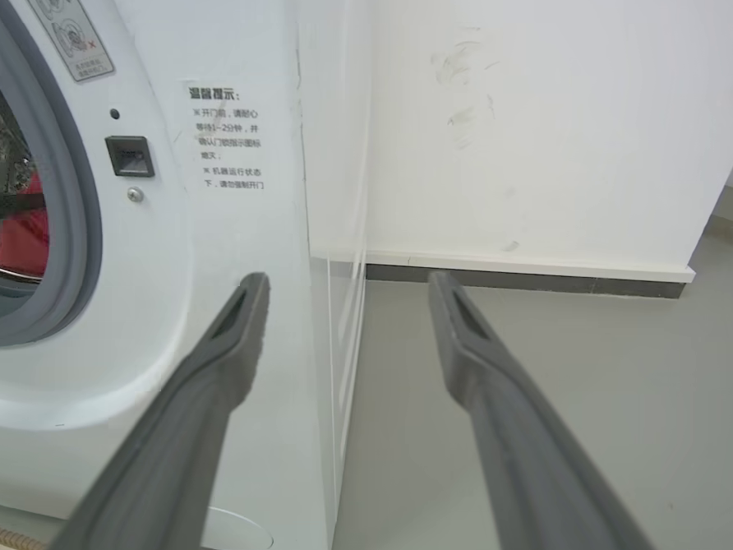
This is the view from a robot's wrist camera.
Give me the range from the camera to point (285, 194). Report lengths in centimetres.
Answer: 19.4 centimetres
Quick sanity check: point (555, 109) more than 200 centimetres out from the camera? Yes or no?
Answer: no
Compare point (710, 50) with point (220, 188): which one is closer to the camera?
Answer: point (220, 188)
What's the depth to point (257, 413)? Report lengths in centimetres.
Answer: 29.5 centimetres
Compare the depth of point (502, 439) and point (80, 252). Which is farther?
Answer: point (80, 252)
